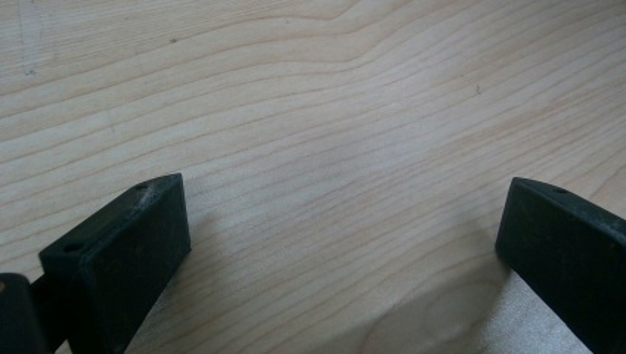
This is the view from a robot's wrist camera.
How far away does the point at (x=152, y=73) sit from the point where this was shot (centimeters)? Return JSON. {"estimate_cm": 12.5}
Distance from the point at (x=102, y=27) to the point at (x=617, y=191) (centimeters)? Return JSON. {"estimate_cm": 20.4}
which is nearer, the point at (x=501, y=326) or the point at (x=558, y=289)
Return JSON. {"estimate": "point at (x=558, y=289)"}
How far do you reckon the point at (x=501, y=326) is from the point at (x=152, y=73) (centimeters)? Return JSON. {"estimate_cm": 14.6}
